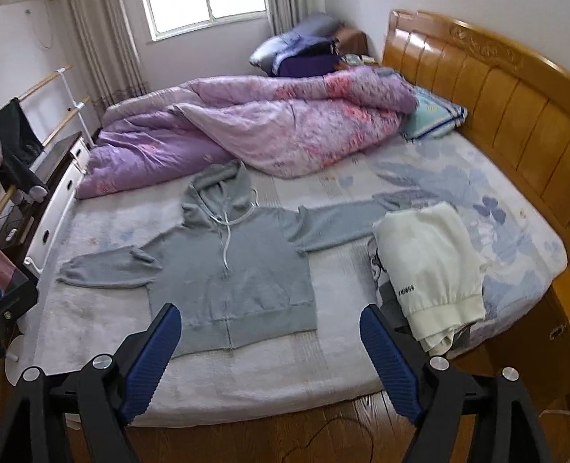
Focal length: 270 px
Which of the spot at 254,1 or the spot at 138,186 is the shorter distance from the camera? Return JSON. Answer: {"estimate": "spot at 138,186"}
If you stretched a string from the spot at 419,331 straight to the spot at 458,283, how long would it be, in centimeters? Return JSON. Answer: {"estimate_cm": 16.7}
Tell me which of the spot at 367,193 and the spot at 458,283 is more distant from the lens. Return JSON. Answer: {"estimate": "spot at 367,193"}
Is the spot at 221,433 nearer to the camera than the spot at 419,331, or the other way round? Return JSON. Answer: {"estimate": "spot at 419,331"}
Find the distance between the spot at 33,192 and the camera. Measure in centimeters. Return JSON. Answer: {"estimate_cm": 113.5}
The spot at 138,186 from the spot at 33,192, distance, in centimeters? Return JSON. Answer: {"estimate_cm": 94.8}
Between the spot at 254,1 and the spot at 367,193, how far is it, in centimeters? Return JSON. Answer: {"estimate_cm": 272.0}
